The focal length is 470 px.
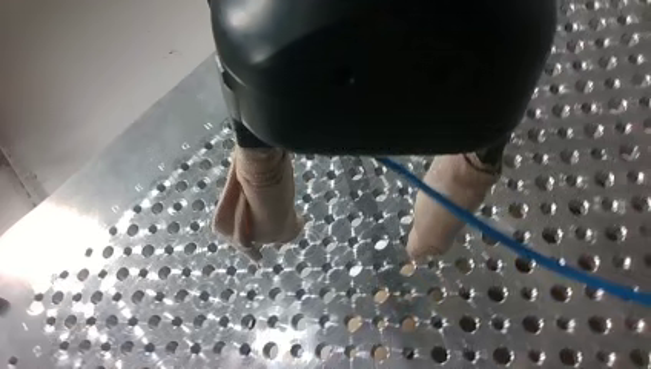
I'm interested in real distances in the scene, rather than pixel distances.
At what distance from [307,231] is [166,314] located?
0.093 m

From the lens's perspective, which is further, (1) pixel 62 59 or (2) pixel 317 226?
(1) pixel 62 59

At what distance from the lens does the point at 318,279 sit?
0.824ft

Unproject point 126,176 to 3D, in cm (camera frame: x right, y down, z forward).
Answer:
(-13.6, -1.5, 31.3)

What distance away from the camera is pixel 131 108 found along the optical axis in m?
1.304

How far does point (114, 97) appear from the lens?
1.335 metres

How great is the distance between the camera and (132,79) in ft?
4.418

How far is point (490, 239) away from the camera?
9.30 inches

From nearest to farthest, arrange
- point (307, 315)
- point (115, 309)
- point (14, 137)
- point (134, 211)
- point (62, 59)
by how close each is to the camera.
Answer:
point (307, 315)
point (115, 309)
point (134, 211)
point (14, 137)
point (62, 59)

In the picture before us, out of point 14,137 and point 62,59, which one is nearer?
point 14,137

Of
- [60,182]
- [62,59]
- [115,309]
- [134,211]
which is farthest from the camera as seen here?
[62,59]

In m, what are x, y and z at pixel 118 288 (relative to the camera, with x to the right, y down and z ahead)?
(-0.126, 0.053, 0.279)

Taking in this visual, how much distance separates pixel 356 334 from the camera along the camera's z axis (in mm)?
234

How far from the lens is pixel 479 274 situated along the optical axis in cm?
23.1

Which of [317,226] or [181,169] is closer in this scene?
[317,226]

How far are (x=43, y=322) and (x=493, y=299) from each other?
260 millimetres

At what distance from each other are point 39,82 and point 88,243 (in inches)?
55.25

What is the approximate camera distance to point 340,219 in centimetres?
26.2

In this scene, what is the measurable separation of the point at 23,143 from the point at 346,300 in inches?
56.21

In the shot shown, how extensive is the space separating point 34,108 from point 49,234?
131.4 centimetres

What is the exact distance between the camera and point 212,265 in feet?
0.887

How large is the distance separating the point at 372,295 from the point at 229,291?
0.266ft

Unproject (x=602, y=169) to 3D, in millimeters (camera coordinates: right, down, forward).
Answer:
(138, -15, 237)
